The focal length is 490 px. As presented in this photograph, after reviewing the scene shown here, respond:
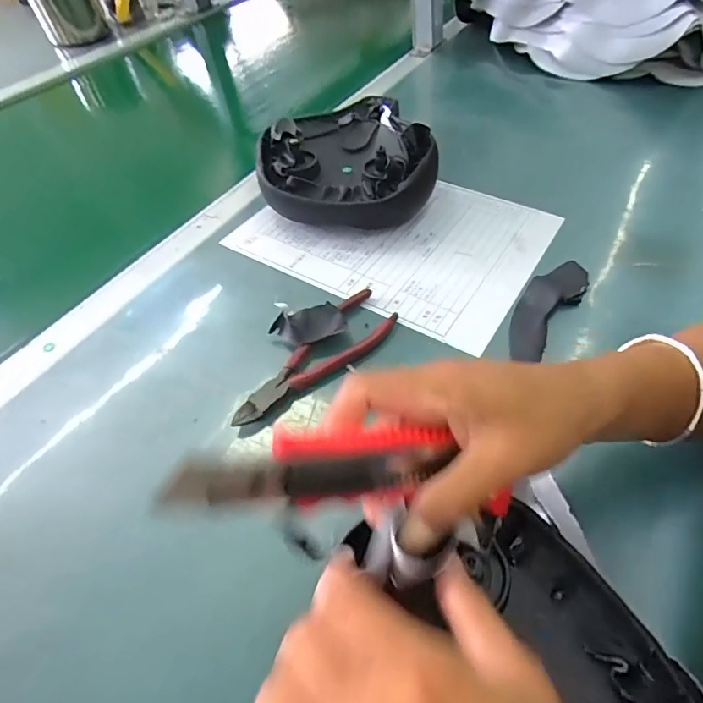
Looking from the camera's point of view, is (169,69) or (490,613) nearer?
(490,613)

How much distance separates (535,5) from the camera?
0.715 m

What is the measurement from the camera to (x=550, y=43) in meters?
0.684

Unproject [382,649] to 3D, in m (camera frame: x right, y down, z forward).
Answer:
(0.011, 0.094, 0.165)

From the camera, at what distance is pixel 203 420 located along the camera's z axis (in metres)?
0.388

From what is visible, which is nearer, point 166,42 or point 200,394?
point 200,394

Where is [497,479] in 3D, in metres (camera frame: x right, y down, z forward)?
(0.062, 0.052, 0.203)

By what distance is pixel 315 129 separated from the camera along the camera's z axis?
1.761ft

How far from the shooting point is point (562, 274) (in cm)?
41.8

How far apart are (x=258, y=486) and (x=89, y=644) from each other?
20.7 centimetres

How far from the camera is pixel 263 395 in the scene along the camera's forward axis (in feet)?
1.252

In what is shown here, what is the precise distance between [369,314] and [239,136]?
905mm

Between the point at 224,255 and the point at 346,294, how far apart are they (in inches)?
5.50

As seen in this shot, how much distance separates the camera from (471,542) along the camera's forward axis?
0.231m

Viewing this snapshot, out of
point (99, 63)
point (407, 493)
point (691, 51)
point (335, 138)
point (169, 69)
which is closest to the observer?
point (407, 493)

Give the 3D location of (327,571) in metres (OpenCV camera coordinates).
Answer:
(-0.008, 0.083, 0.198)

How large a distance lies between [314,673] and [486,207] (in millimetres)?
454

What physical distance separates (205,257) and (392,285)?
191mm

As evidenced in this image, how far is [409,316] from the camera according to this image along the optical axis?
0.424 metres

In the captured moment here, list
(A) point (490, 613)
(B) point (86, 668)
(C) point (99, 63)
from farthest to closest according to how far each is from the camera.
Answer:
(C) point (99, 63) → (B) point (86, 668) → (A) point (490, 613)

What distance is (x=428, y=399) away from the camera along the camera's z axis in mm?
207

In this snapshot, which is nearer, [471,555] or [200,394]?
[471,555]

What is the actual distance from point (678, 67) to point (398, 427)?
2.531 feet
